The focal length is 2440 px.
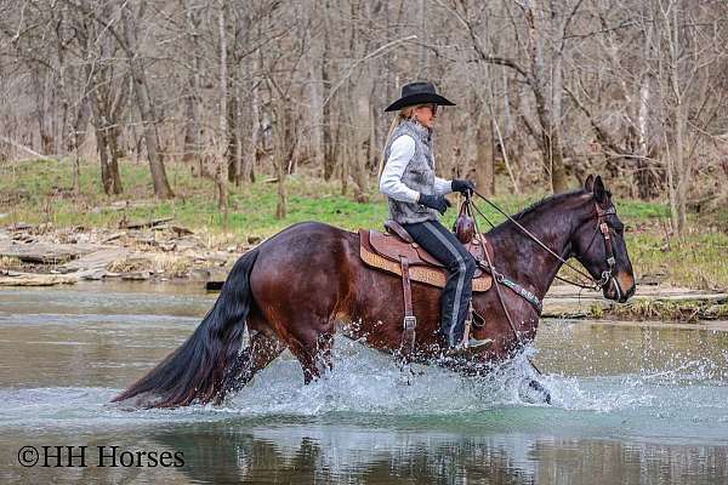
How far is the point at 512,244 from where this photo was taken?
720 inches

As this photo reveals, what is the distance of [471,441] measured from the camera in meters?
15.3

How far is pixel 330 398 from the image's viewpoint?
1689 cm

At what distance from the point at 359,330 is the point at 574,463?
3.40 meters

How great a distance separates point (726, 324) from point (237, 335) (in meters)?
14.8

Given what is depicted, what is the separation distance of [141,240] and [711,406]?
3206 centimetres

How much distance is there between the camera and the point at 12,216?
58291mm

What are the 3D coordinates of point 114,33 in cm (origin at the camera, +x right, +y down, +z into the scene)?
(-660, -554, 6454)

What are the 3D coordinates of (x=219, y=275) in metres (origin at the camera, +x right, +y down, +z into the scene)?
(-2.46, 0.57, 41.45)

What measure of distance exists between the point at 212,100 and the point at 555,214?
58.8 meters

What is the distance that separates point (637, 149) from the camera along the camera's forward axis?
5811 centimetres

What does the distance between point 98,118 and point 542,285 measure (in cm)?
5676

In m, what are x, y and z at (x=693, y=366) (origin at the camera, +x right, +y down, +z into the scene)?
(3.13, 1.18, 23.16)

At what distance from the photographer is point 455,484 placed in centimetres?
1265

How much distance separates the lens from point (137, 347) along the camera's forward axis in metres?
25.0

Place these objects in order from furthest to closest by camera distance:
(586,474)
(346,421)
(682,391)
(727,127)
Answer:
(727,127) > (682,391) > (346,421) > (586,474)

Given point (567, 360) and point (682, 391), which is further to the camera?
point (567, 360)

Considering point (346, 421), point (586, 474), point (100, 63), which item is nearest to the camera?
point (586, 474)

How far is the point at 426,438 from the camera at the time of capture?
15458mm

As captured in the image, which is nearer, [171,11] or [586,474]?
[586,474]

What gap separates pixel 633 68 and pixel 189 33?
11.4 meters

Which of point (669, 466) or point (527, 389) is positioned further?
point (527, 389)

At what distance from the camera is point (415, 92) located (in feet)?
57.2
